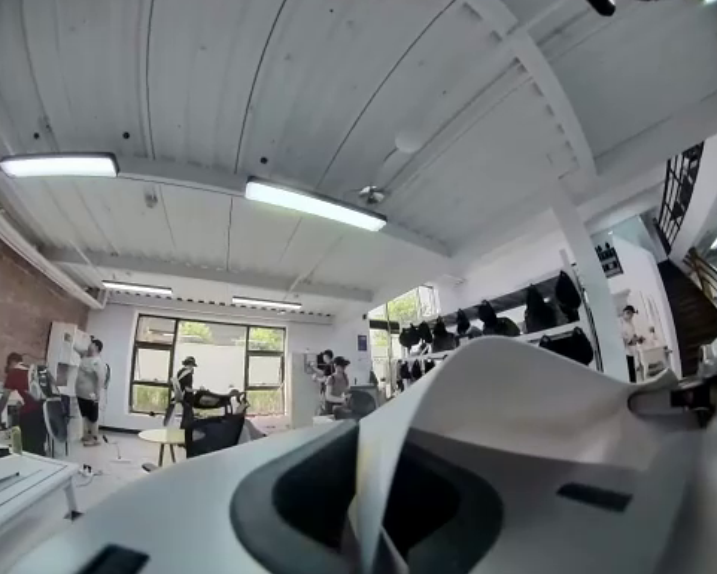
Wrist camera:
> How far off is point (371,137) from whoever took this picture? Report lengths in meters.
1.550 m
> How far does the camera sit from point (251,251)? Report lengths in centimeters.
278.9 cm
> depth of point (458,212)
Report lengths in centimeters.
234.8 cm
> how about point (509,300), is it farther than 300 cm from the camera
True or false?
false
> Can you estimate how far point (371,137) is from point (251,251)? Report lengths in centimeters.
204.8 cm
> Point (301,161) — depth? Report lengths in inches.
66.8 in
